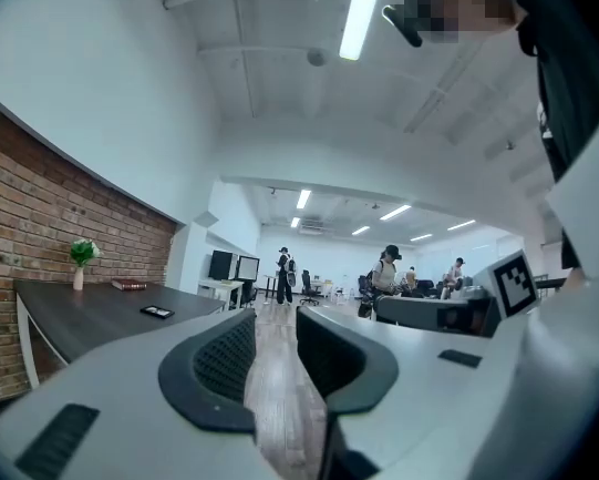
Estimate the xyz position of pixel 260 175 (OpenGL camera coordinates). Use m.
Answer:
(-0.468, 0.796, -1.930)

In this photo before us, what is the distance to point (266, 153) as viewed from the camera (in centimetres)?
197.8

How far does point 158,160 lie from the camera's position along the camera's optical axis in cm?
99.6

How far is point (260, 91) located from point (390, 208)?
4169 millimetres

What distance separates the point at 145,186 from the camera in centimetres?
92.2

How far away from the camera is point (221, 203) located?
2.066m

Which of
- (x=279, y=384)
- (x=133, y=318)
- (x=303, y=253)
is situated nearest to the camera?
(x=133, y=318)

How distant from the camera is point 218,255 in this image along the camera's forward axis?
2.583m

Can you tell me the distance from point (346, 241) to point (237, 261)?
12.385 feet

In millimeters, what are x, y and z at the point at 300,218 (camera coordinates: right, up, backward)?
(43, 714, -5633)

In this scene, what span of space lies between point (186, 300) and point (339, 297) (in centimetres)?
499.3

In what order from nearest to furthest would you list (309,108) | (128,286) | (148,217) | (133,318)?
(133,318), (128,286), (148,217), (309,108)

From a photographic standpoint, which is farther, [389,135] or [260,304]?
[260,304]

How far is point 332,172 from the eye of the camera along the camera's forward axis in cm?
203.1

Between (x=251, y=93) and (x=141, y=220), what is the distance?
1986 mm

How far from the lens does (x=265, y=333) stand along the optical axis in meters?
2.590

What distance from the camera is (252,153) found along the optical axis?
6.427 feet

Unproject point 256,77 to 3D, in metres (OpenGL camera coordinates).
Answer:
(-0.469, 2.015, -1.488)

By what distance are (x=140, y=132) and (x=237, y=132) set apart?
4.910 feet

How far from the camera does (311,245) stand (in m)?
5.435

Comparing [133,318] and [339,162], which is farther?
[339,162]

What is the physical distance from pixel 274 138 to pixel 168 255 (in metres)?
1.994
